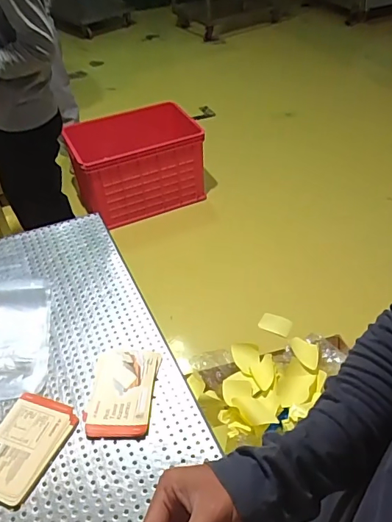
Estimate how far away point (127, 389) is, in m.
0.643
